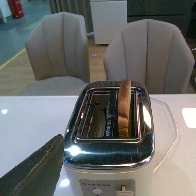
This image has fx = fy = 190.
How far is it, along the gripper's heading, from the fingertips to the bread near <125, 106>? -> About 204 mm.
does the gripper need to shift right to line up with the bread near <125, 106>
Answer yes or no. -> No.
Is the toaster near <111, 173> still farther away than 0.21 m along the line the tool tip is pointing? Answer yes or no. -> No.
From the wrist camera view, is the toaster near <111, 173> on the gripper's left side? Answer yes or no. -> Yes.
